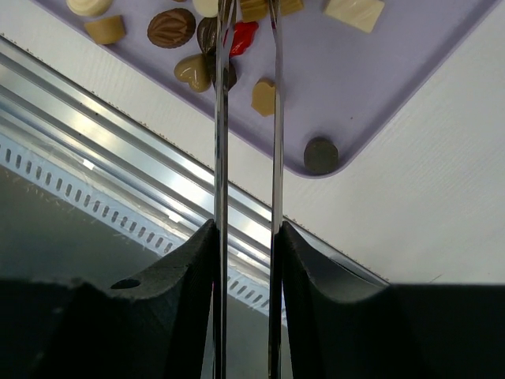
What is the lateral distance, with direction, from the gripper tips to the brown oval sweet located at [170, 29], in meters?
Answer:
0.057 meters to the left
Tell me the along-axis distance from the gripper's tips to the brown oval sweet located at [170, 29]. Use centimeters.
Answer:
14.4 centimeters
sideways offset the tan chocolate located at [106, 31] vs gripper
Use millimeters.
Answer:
104 millimeters to the left
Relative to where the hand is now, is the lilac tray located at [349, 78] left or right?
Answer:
right
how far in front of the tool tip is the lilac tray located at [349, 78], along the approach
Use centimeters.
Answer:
12.9 centimeters
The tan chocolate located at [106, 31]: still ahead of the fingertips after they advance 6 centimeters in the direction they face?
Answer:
yes
